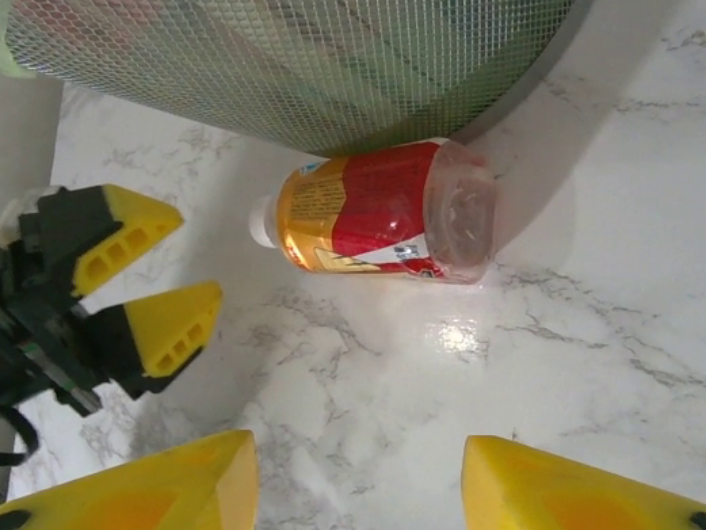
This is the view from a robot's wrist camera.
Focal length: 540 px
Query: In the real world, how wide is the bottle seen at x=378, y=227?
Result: 52 mm
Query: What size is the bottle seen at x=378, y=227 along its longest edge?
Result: 103 mm
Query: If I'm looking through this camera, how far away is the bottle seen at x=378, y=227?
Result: 216 mm
